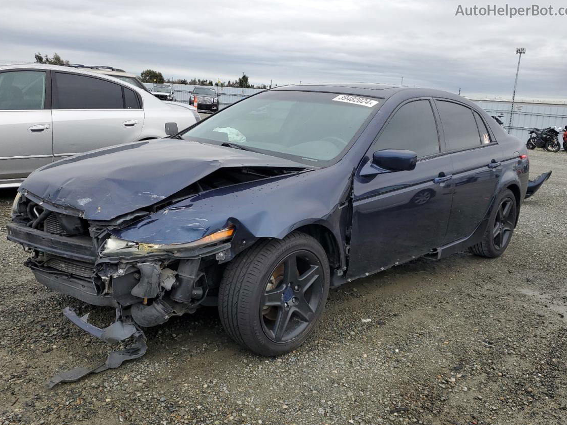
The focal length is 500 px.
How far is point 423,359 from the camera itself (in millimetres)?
3209

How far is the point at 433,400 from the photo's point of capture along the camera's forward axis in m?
2.79

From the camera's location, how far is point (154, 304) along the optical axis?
2645 millimetres

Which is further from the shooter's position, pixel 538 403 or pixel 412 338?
pixel 412 338

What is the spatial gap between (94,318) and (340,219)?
1749 mm

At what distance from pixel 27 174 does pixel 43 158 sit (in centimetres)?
26

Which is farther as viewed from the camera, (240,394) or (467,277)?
(467,277)

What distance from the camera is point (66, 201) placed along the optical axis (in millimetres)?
2798

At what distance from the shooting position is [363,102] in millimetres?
3824

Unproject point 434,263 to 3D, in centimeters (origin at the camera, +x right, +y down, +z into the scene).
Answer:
(155, 53, 511)

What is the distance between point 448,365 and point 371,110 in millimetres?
1872

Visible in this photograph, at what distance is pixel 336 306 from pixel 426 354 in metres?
0.82

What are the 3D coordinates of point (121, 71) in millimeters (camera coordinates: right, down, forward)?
(-3419, -2978, 10601)

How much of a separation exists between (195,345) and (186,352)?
9cm

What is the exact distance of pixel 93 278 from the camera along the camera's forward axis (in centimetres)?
263

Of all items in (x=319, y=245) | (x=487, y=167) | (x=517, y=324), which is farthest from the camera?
(x=487, y=167)

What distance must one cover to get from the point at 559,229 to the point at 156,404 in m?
6.31

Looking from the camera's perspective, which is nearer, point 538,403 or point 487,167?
point 538,403

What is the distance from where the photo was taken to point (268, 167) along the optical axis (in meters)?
3.13

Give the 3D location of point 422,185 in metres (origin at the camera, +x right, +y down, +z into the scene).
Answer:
(1.07, -0.21, 3.83)

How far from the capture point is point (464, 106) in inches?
186

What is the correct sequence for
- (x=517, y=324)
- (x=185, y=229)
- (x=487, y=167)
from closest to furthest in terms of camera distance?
(x=185, y=229) < (x=517, y=324) < (x=487, y=167)

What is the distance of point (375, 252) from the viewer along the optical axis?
3.58 m
